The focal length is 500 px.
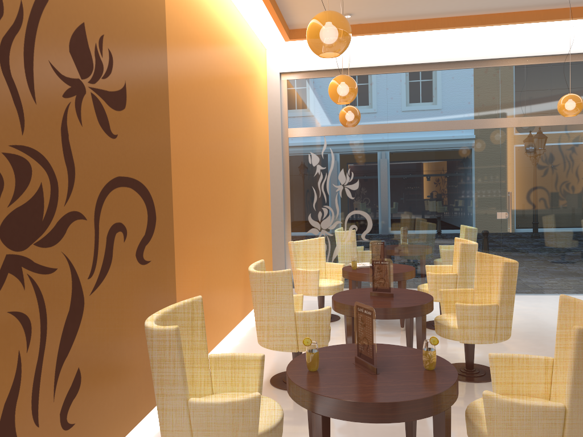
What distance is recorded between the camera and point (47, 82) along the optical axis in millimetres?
2465

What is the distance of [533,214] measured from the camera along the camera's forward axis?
7.47 m

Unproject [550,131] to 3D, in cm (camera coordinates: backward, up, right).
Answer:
(-737, 128, 378)

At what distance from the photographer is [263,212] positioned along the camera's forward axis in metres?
7.40

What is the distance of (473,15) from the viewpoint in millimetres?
6958

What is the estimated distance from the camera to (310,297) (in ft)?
25.5

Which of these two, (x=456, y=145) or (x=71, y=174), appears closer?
(x=71, y=174)

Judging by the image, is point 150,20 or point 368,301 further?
point 368,301

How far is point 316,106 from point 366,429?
18.0 ft

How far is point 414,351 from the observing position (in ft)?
9.42

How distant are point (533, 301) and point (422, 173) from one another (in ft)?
7.88

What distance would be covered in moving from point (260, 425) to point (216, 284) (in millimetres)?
2700

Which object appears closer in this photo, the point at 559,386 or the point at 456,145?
the point at 559,386

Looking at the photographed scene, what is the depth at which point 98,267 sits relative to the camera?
2.89 metres

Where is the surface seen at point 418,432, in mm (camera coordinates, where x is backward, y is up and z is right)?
(-3332, -1411, 840)

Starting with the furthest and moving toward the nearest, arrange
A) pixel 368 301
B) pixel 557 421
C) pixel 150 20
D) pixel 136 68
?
pixel 368 301 → pixel 150 20 → pixel 136 68 → pixel 557 421

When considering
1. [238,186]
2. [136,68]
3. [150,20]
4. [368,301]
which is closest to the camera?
[136,68]

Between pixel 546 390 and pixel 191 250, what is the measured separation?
288 cm

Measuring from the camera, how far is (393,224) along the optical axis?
25.5ft

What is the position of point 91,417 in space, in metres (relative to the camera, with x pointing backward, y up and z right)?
(-2.79, -1.10, -1.11)

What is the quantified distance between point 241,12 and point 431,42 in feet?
9.66

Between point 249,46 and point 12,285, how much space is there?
5248 mm

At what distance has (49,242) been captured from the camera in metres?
2.45
